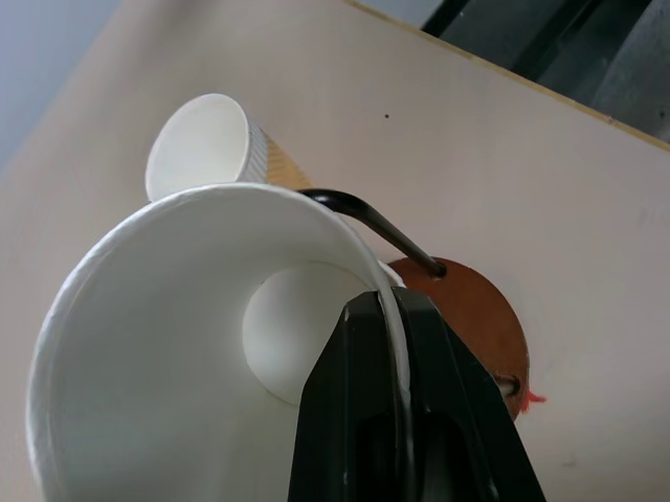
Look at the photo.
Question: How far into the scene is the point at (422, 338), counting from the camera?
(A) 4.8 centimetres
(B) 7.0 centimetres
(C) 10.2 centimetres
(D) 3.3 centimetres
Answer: (B)

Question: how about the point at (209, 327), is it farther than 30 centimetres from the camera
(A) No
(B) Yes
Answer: (A)

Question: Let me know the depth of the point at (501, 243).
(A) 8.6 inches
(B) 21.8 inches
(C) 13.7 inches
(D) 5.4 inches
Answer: (A)

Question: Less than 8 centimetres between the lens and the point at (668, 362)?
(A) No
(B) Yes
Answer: (A)

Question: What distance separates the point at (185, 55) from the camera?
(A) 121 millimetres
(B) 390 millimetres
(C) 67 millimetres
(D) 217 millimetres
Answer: (B)

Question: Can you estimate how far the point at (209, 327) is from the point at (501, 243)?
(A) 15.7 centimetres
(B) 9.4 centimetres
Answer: (A)

